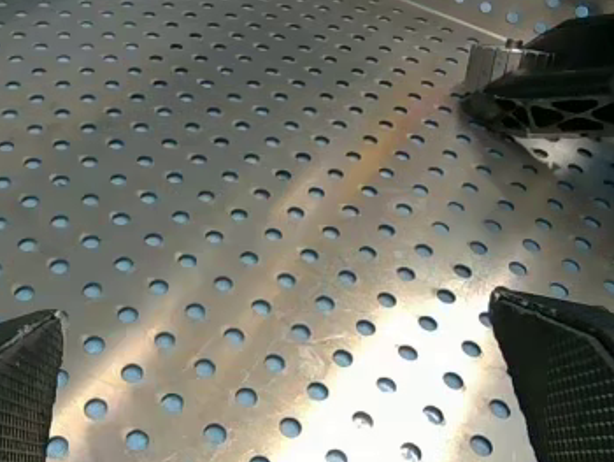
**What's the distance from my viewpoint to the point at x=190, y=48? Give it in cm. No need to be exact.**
33 centimetres.

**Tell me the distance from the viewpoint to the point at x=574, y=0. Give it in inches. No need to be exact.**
14 inches.

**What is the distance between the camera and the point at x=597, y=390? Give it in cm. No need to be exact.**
8 centimetres.

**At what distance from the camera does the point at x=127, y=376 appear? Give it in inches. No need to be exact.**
8 inches.

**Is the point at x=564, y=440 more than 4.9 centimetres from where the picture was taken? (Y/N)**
Y.

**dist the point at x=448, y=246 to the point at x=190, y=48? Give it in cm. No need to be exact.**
16 centimetres.

